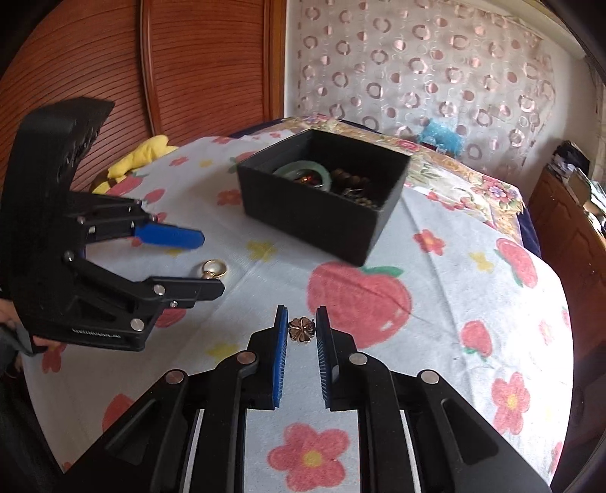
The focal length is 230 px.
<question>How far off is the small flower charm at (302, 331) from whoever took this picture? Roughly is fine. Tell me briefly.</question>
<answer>Somewhere near 12 centimeters.</answer>
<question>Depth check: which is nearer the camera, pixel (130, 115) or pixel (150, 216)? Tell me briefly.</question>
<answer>Pixel (150, 216).</answer>
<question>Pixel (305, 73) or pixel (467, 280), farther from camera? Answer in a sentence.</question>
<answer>Pixel (305, 73) is further.</answer>
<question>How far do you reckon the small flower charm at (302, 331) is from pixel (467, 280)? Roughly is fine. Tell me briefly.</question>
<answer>~16 centimeters</answer>
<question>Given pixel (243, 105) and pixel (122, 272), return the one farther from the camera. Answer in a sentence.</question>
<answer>The more distant is pixel (243, 105).</answer>
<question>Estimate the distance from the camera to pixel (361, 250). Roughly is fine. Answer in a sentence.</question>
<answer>That's 17 centimeters.</answer>
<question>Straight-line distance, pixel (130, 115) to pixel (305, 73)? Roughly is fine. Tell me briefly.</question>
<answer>Close to 176 centimeters.</answer>
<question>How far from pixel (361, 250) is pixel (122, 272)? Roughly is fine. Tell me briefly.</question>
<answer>About 22 centimeters, straight-line.</answer>
